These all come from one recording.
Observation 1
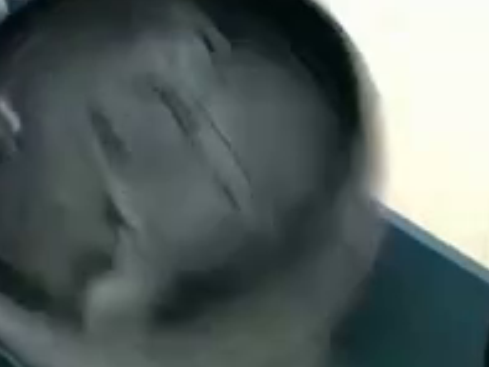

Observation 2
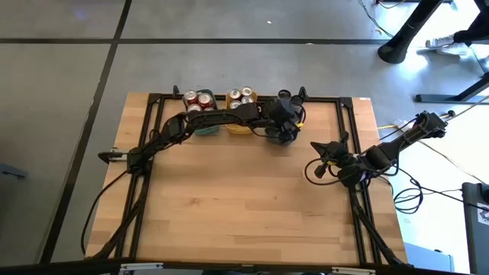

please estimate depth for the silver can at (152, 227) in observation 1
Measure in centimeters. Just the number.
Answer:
10.1
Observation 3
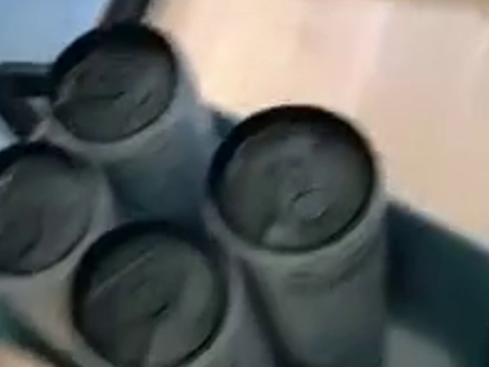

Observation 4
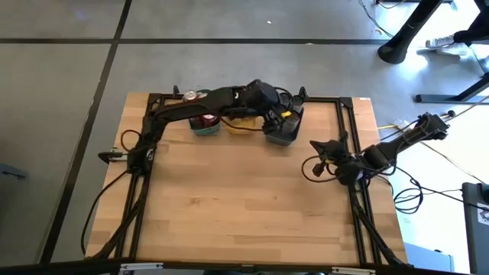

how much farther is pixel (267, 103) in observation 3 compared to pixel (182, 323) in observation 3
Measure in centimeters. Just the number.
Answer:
22.0
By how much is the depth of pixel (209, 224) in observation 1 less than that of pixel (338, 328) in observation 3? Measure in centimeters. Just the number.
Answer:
20.8
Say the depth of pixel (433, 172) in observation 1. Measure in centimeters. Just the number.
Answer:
26.9
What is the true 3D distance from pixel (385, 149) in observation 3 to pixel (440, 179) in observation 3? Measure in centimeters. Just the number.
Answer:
3.2
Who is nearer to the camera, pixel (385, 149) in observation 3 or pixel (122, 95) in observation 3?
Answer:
pixel (122, 95) in observation 3
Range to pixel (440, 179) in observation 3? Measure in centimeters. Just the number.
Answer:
43.1
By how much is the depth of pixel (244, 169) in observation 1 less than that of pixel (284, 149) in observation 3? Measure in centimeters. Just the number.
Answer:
17.0
